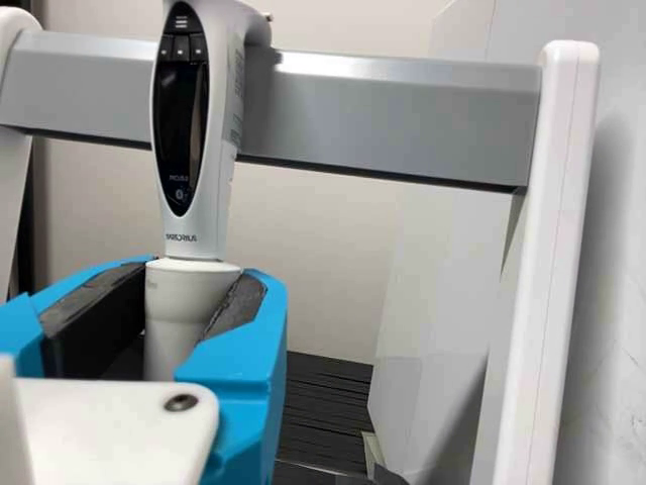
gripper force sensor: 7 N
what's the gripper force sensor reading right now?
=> the gripper force sensor reads 7 N.
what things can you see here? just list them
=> electronic pipette, grey bar, white supports, blue gripper jaws, pale walls, dark surface
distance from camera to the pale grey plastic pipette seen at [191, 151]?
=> 164 mm.
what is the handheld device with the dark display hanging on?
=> it's hanging on the grey horizontal bar.
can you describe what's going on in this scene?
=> a blue gripper with dark pads is around the lower part of a white and grey electronic pipette. the pipette hangs from a grey bar held up by white supports, with pale walls behind it and a dark surface below.
